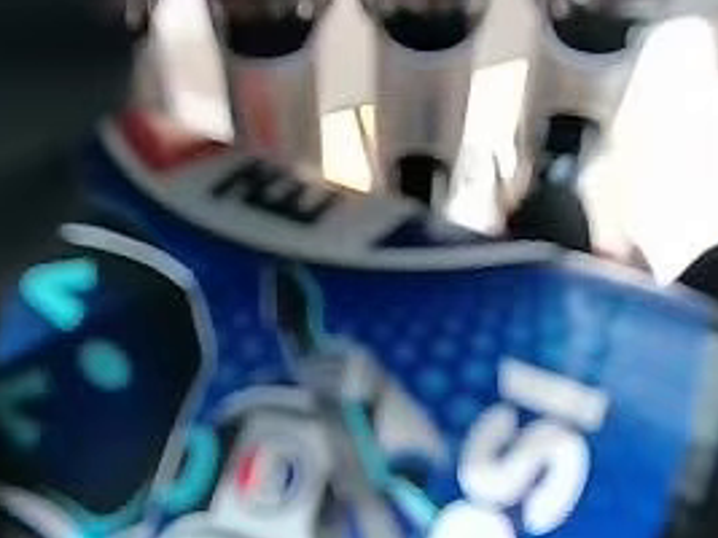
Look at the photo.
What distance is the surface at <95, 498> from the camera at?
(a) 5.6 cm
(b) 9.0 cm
b
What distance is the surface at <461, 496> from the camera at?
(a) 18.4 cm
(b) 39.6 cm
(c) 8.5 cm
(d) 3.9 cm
c
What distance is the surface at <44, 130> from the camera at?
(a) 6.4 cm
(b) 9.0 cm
a
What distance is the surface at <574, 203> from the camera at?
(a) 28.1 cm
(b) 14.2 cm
b
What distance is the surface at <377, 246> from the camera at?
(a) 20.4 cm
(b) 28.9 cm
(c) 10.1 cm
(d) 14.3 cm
c
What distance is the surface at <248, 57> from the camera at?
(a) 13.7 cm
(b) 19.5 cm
a
